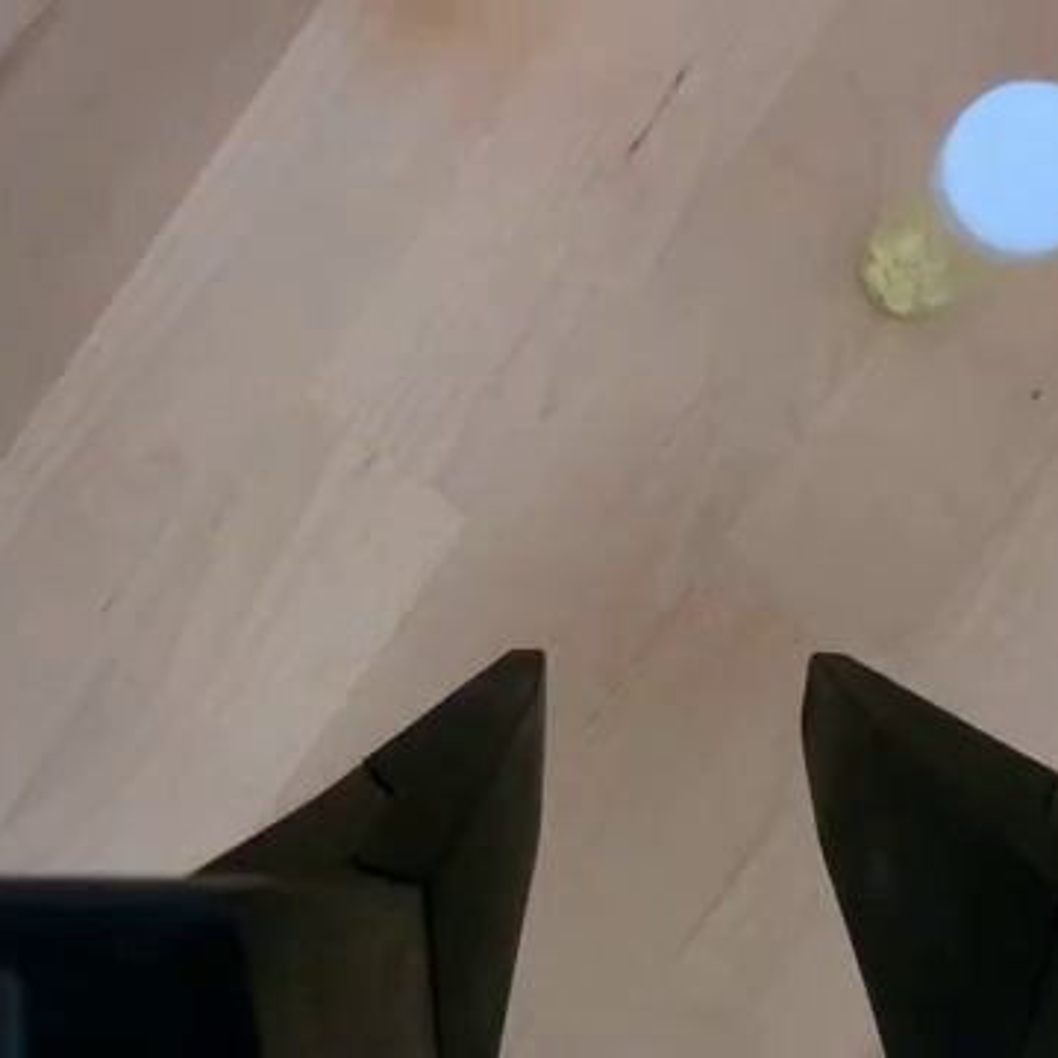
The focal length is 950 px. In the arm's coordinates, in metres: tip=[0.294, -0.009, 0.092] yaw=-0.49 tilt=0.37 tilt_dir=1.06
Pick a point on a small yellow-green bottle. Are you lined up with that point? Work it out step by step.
Small yellow-green bottle: pixel (1018, 171)
Spot straight below the gripper: (635, 633)
Offset right in the picture ≈ 0.056 m
Offset up in the picture ≈ 0.075 m
Picture right, in the arm's axes = (cos(yaw), sin(yaw)) = (cos(-0.49), sin(-0.49)) = (0.882, -0.471)
Picture up, in the arm's axes = (-sin(yaw), cos(yaw)) = (0.471, 0.882)
Move = offset right · picture right + offset up · picture up = 0.056 · (0.882, -0.471) + 0.075 · (0.471, 0.882) = (0.085, 0.040) m
New position = tip + move = (0.294, -0.009) + (0.085, 0.040) = (0.379, 0.031) m
Distance to move = √(0.085² + 0.040²) = 0.094 m
Lined up (within 0.02 m)? 0.094 ≥ 0.02, so no
